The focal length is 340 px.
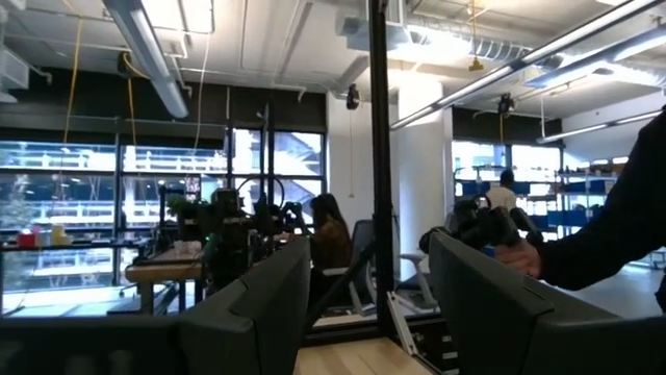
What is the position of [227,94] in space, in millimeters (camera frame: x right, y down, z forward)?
(-1550, -1376, 4788)

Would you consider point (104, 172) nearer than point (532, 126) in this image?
Yes

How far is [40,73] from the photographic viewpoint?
4.10 metres

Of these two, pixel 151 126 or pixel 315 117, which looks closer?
pixel 151 126

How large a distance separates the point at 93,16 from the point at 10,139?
6.314 feet

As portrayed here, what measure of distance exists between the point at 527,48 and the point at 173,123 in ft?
14.16

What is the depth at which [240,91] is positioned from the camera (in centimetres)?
484.6

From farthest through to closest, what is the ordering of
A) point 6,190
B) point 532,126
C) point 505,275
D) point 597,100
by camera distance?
point 532,126 > point 597,100 > point 6,190 > point 505,275

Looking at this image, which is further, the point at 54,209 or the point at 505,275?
the point at 54,209

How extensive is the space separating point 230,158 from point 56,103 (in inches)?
84.94

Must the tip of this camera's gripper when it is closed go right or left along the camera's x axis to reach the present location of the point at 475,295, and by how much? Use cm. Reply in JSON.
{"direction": "right", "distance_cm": 2.1}

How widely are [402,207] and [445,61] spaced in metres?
2.05

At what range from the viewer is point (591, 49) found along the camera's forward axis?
337.3cm

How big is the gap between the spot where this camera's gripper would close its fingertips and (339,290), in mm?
741

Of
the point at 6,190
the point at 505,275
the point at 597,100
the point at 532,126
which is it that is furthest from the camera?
the point at 532,126

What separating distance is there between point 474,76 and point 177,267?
4.22 meters

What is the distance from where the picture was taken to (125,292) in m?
3.79

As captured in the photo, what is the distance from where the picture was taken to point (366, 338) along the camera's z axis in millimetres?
803

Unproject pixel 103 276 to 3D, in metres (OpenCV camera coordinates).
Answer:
(-2.639, 0.969, 3.787)

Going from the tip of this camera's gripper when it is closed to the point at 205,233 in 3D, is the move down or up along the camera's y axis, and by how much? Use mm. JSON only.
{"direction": "down", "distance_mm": 52}

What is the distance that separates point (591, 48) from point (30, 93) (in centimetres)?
632.1

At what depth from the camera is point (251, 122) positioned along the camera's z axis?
4826 millimetres

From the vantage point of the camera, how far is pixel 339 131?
16.739 ft

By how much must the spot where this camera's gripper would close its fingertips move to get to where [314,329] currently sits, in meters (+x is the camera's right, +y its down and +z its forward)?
(-0.062, 0.317, 0.706)

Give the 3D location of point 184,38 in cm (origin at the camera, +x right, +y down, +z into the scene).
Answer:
(-165.5, -167.0, 365.5)

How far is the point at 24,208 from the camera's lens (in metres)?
3.86

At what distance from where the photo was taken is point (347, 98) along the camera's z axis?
5037 mm
